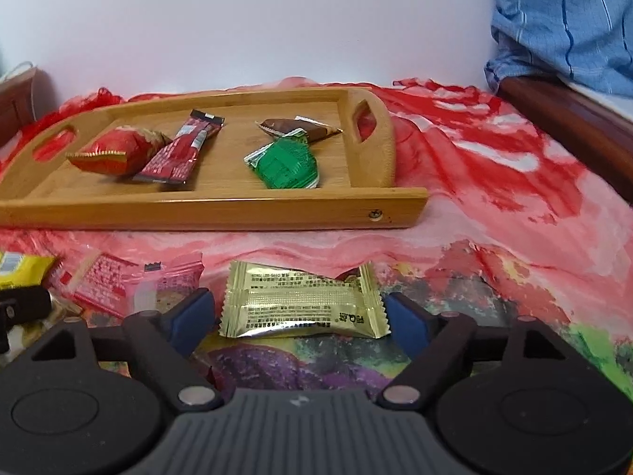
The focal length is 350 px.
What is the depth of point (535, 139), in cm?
35.8
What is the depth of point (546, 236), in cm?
20.1
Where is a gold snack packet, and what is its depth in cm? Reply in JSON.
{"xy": [269, 301], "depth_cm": 14.6}
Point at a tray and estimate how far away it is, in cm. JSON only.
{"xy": [355, 165], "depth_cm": 25.5}
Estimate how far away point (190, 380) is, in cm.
6.1
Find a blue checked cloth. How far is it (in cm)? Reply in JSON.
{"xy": [578, 29], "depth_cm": 42.6}
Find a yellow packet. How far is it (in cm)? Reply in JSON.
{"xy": [12, 272], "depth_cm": 16.7}
